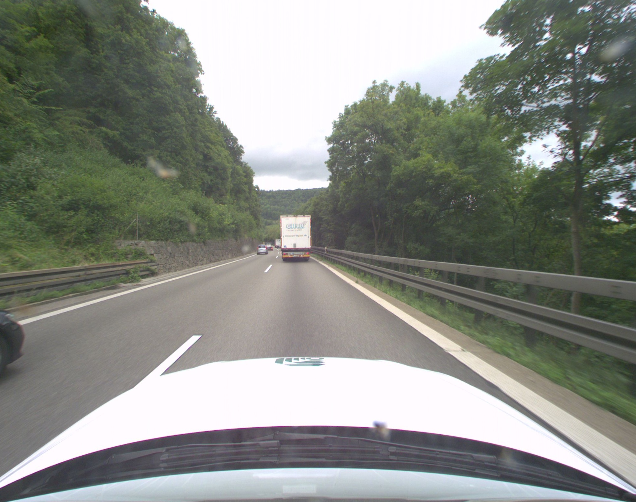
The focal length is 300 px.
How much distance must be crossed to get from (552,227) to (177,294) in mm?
15440

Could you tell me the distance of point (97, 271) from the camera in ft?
32.4

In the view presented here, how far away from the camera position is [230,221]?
1359 inches

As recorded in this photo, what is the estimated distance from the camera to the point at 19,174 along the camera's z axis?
37.6 ft

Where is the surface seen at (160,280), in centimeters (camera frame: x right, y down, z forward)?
(-699, 128, 1280)

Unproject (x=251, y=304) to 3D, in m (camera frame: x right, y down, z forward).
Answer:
(-1.72, 1.35, 7.57)

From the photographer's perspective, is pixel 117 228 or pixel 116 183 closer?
pixel 117 228

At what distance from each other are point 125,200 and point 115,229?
93.5 inches

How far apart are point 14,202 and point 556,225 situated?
21.9 meters

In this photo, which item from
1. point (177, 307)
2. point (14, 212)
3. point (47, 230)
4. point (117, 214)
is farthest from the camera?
point (117, 214)

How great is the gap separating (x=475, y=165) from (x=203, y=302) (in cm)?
1509

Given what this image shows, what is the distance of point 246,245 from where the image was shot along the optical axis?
48074 mm

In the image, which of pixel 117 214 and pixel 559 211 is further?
pixel 117 214

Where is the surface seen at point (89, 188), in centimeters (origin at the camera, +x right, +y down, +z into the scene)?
(-1034, -279, 1273)

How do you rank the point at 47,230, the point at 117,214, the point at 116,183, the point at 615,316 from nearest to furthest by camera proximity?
the point at 615,316, the point at 47,230, the point at 117,214, the point at 116,183

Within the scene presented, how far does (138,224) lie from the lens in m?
13.6

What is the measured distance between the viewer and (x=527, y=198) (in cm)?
1355

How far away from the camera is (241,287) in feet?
34.7

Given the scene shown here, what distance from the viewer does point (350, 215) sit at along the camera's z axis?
4160 centimetres

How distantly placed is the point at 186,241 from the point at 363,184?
18.2 metres

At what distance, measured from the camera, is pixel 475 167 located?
51.1 ft

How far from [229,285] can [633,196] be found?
15.0 meters
